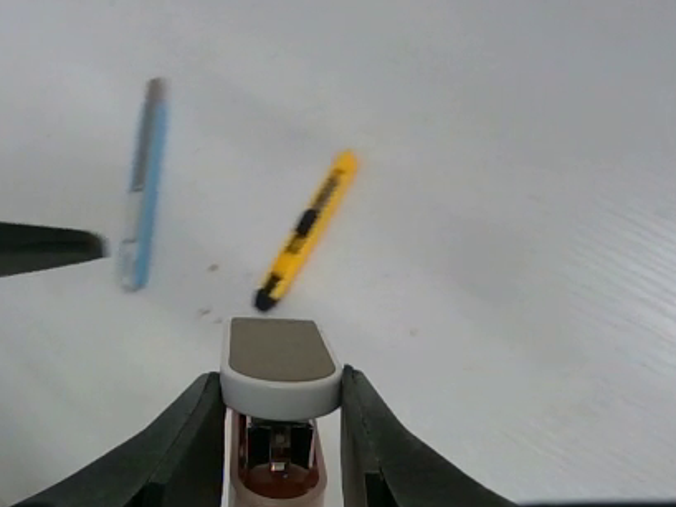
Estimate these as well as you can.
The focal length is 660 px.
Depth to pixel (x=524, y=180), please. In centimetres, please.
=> The depth is 33.8 centimetres.
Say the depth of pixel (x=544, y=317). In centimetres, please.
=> The camera is 31.9 centimetres from pixel (x=544, y=317).
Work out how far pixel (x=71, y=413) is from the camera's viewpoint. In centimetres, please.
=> Pixel (x=71, y=413) sits about 40.4 centimetres away.
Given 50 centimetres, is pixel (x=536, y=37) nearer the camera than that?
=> yep
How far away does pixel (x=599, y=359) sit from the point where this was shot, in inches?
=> 12.1 inches.
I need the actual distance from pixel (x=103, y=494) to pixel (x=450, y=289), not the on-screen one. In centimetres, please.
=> Best guess: 27.5 centimetres.
